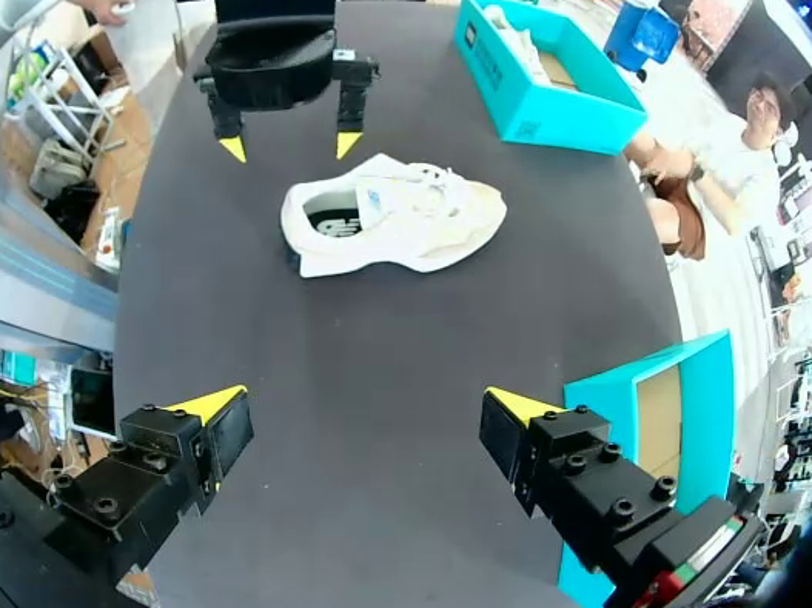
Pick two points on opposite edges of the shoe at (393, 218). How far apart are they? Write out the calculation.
Real size ≈ 12.5 cm
Opposite edges: (391, 158), (396, 263)
Size in the image = sqrt((396 - 391)^2 + (263 - 158)^2) = 105 px
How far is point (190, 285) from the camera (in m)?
0.408
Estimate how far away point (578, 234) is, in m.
0.445
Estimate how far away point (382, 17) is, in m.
0.637
